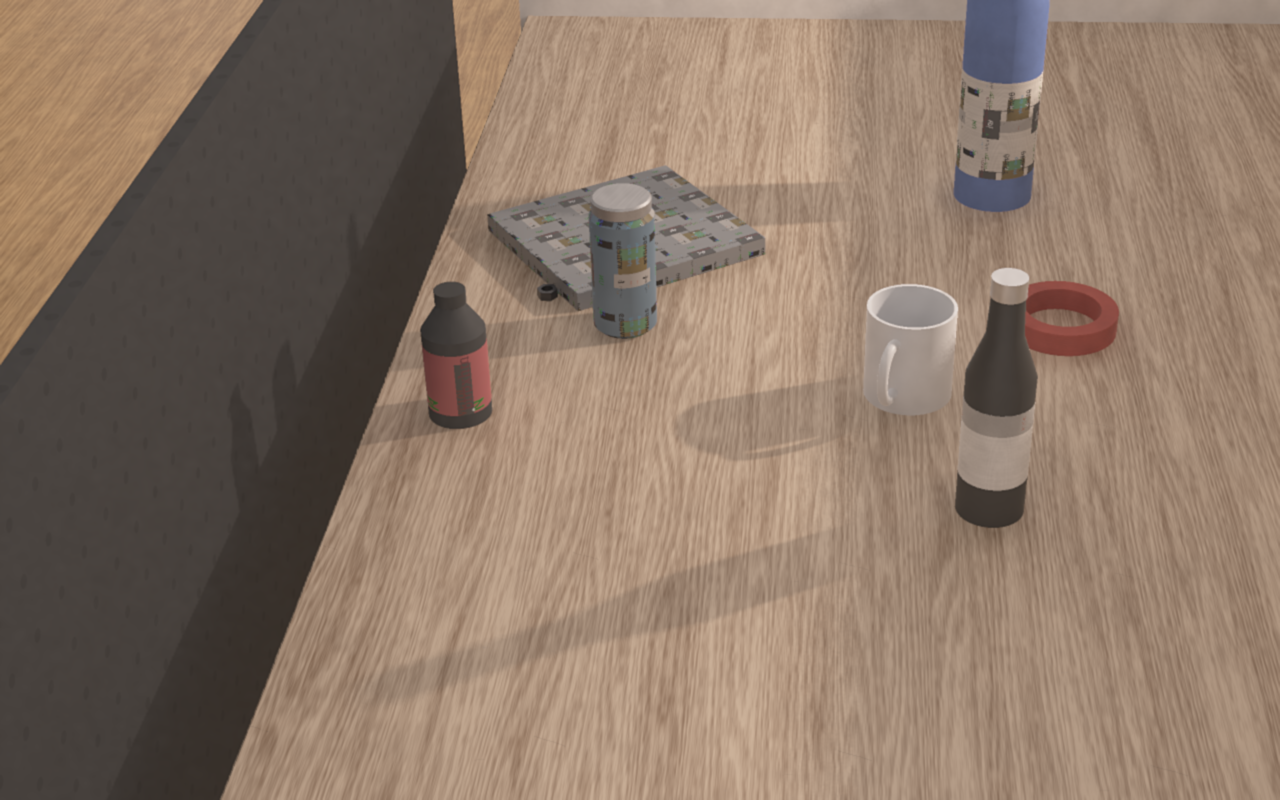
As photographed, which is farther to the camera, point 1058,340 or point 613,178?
point 613,178

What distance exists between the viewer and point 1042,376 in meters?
1.835

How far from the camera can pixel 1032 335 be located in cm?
186.9

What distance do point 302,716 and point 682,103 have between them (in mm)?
1176

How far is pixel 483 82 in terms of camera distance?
4423 millimetres

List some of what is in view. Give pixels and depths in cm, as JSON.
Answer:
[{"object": "bottle", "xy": [998, 411], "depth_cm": 156.8}]

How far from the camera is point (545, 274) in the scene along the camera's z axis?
2.011 metres

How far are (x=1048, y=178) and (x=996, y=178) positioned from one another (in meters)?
0.119

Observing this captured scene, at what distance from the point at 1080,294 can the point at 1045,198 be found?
26.0cm

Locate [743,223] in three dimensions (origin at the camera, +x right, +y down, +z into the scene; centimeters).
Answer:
(11.4, -19.4, 207.3)

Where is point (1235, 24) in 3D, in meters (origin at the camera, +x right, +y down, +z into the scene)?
(0.811, -0.512, 2.574)

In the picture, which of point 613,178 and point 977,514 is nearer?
point 977,514

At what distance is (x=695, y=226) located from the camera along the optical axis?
207.0 centimetres

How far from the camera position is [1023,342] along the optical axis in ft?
5.099

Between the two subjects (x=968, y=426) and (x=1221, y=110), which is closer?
(x=968, y=426)

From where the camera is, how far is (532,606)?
5.113 ft

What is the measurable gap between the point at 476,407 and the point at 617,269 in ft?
0.685

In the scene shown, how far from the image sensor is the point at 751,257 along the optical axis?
2.049 metres
